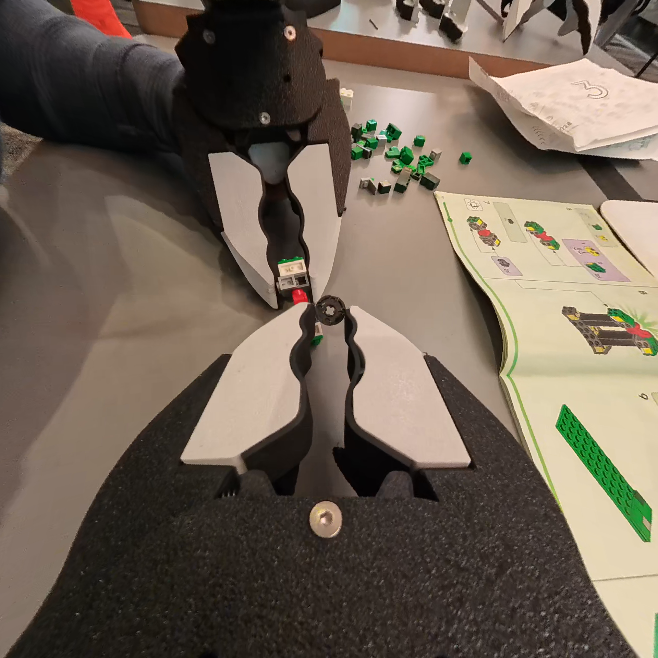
front-most of point column 366, row 579, point column 6, row 278:
Point column 366, row 579.
point column 259, row 68 range from camera:
0.143 metres.
distance point column 478, row 128 to point column 366, row 579:
0.465 metres.
depth at point column 478, row 128:
0.352 metres.
camera range to point column 311, row 262:
0.171 metres.
point column 153, row 266 z distance from camera:
0.193 metres.
depth reading for point column 279, row 79:
0.145 metres.
real distance point column 153, row 266 to point column 279, row 79:
0.139 metres.
